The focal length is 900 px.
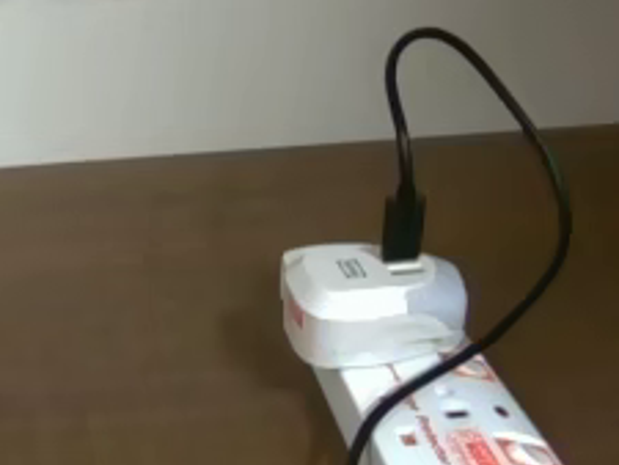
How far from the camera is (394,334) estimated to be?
0.37 metres

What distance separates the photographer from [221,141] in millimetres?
635

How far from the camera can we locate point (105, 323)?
0.44 metres

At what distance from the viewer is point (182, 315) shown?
0.45 metres

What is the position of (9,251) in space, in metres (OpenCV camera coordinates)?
(-0.170, 0.011, 0.491)

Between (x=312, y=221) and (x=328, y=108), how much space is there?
0.415 ft

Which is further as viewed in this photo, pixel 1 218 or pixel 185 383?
pixel 1 218

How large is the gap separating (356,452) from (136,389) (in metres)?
0.10

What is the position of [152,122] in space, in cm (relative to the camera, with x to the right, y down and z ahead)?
(-10.8, -7.6, 61.3)

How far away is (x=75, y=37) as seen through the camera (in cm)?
57.1

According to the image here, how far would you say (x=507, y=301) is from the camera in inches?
19.11

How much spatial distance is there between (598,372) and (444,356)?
0.09 meters

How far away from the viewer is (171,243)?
514 millimetres

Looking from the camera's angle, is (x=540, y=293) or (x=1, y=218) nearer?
(x=540, y=293)

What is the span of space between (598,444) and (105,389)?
0.658ft

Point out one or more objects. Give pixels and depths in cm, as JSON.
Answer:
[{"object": "socket", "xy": [458, 455], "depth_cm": 33.4}]

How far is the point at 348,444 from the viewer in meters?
0.36

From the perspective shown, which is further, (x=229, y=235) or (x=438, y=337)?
(x=229, y=235)
